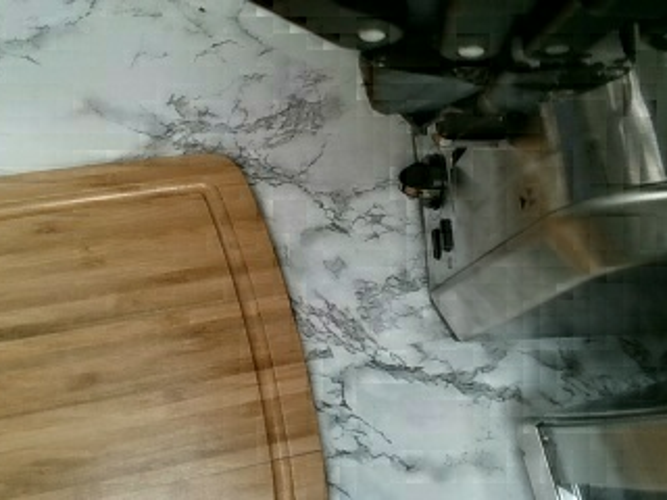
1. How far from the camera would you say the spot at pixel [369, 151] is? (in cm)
38.9
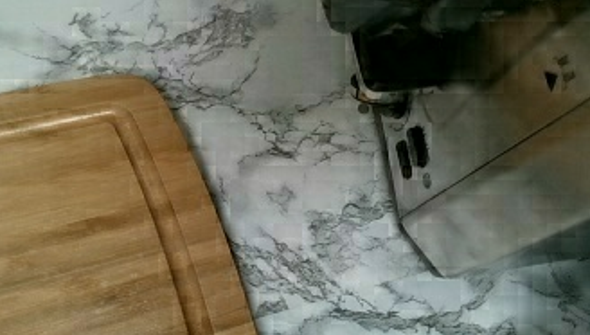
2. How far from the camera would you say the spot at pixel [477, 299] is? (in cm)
26.5
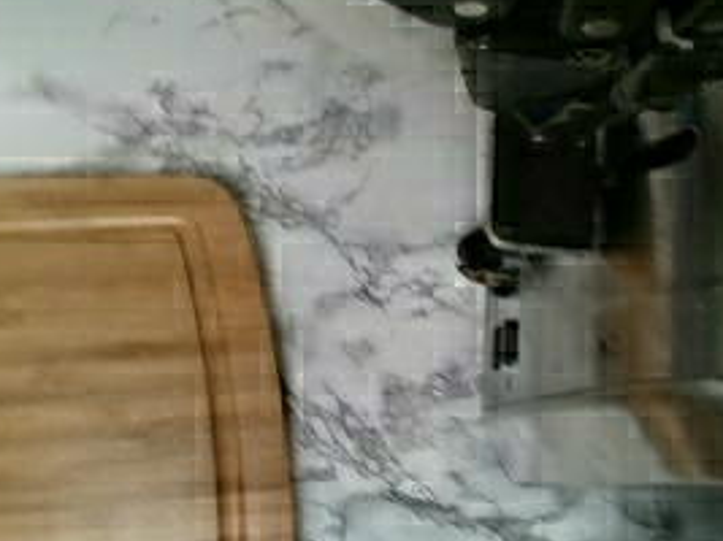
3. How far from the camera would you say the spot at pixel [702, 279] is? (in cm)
17.7
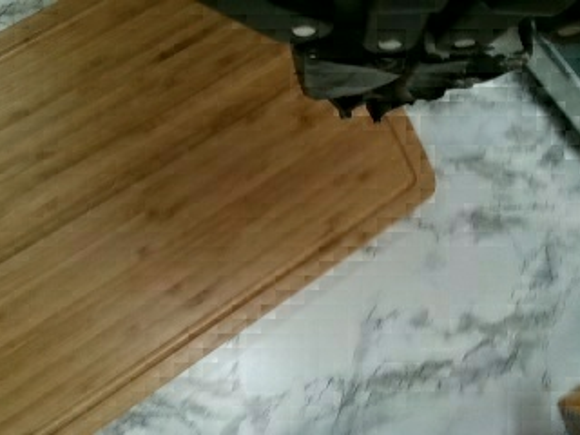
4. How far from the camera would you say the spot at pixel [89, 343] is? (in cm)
39.2
